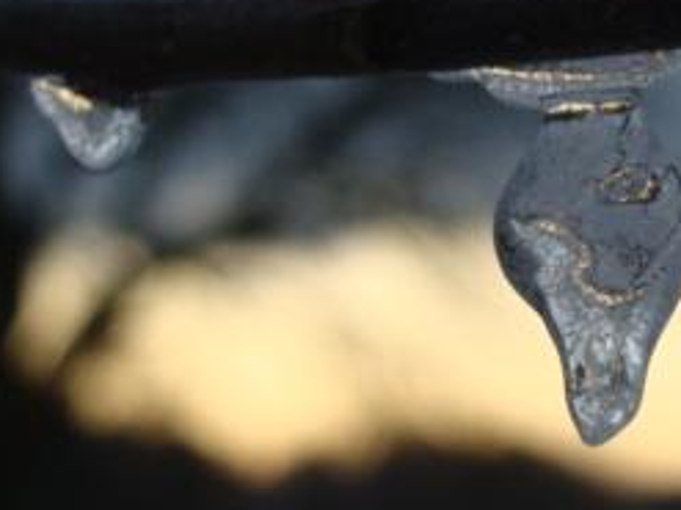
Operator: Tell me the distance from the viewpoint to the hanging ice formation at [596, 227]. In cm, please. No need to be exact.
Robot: 24 cm
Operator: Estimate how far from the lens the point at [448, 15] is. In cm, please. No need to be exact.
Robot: 18 cm
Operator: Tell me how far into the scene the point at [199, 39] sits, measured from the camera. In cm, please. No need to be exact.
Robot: 19 cm
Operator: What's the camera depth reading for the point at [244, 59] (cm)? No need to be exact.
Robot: 19 cm
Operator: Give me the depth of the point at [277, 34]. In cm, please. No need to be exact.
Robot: 19 cm
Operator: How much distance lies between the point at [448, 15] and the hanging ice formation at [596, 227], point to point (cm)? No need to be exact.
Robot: 6 cm
